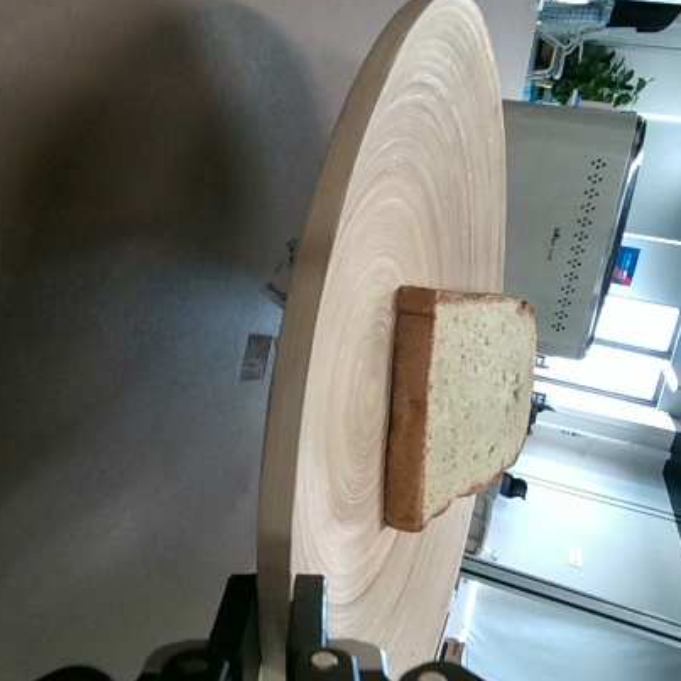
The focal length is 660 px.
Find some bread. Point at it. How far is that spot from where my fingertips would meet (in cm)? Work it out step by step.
Where the fingertips would meet: at (276, 613), depth ≈ 16.4 cm
Bread: at (465, 345), depth ≈ 27.9 cm
Forward = object depth - fingertip depth = 27.9 - 16.4 = 11.5 cm
Right of the fingertips ≈ 7.3 cm
Down from the fingertips ≈ -7.1 cm
Total distance = √(forward² + right² + down²) = √(11.5² + 7.3² + (-7.1)²) = 15.4 cm
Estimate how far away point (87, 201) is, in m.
0.186
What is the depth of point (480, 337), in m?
0.289
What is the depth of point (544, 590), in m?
1.372
